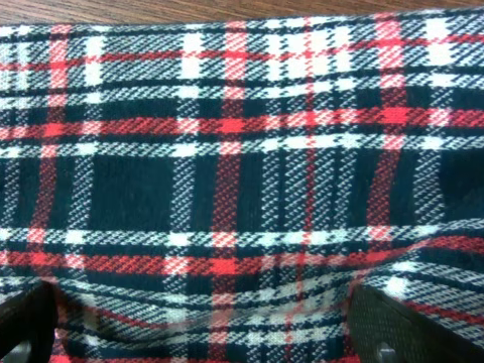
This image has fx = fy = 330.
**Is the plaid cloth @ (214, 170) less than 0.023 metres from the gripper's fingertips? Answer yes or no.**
no

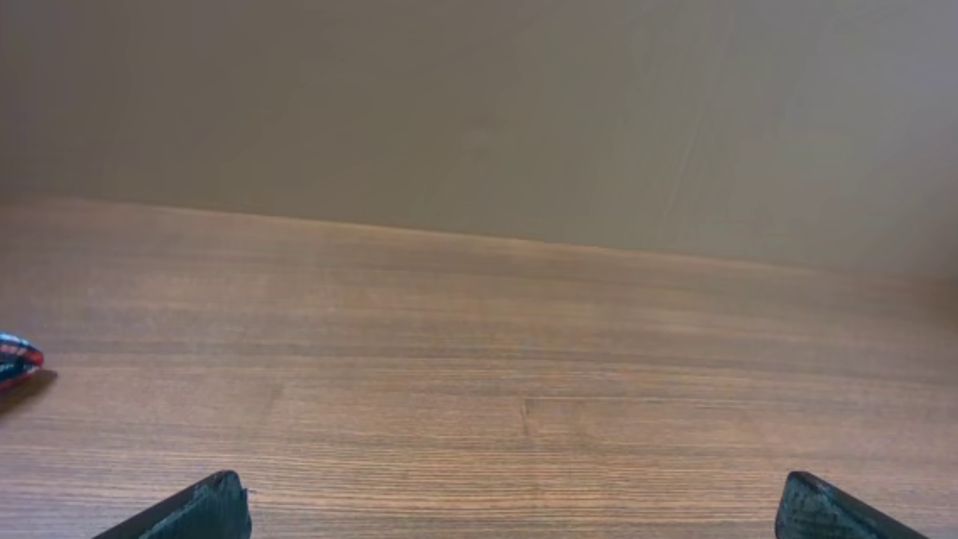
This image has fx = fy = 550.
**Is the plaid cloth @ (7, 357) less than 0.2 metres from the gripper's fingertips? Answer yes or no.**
no

